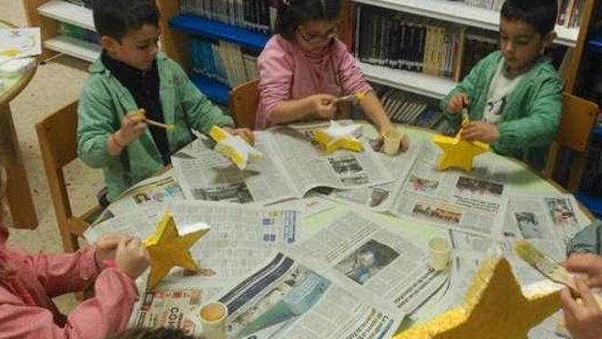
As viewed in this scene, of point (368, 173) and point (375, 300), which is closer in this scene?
point (375, 300)

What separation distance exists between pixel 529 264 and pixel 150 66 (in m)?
1.28

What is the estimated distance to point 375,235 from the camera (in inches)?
61.9

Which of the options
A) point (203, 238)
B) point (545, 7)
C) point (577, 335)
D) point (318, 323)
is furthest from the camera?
point (545, 7)

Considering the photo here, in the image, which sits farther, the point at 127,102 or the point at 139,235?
the point at 127,102

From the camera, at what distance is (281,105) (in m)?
2.09

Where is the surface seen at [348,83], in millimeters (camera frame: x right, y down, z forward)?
(169, -303, 2293)

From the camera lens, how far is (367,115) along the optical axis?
7.15 ft

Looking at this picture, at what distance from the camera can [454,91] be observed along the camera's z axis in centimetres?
220

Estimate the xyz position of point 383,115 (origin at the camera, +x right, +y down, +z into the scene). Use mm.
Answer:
(263, -170, 2071)

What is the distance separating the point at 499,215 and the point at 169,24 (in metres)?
2.27

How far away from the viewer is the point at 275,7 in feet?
10.3

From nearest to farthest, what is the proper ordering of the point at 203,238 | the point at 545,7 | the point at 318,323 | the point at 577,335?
the point at 577,335, the point at 318,323, the point at 203,238, the point at 545,7

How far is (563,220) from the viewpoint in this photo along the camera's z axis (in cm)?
163

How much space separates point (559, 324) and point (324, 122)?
0.99 meters

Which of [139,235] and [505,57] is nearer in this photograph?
[139,235]

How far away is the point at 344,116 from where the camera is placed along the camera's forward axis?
257cm

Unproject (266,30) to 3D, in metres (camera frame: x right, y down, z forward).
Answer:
(-0.17, -0.69, 3.24)

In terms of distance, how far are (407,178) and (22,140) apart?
2.25 m

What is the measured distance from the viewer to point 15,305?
1.16 metres

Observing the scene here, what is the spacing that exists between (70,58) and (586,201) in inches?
121

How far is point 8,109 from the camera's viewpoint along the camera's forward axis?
8.39ft

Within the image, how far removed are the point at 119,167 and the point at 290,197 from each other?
623 millimetres
